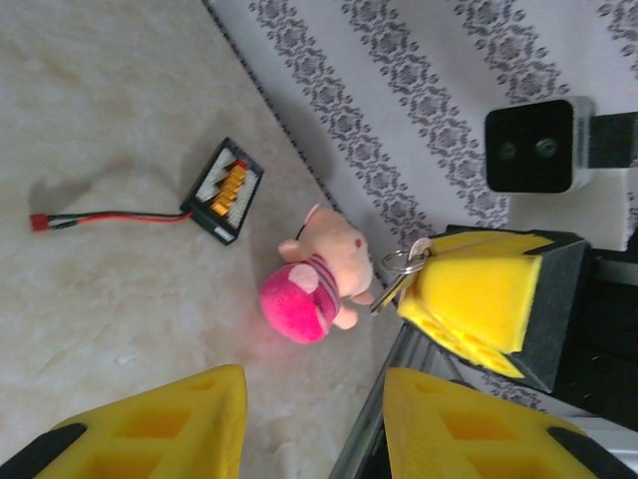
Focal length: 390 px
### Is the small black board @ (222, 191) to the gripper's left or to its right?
left

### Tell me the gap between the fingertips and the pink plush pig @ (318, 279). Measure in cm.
31.2 cm

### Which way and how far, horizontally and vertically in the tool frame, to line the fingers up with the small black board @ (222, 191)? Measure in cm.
left 11.3 cm, then down 7.5 cm

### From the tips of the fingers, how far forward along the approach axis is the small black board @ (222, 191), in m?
0.354 m

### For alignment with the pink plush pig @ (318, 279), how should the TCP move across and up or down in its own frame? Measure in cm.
left 0.3 cm, then down 14.4 cm

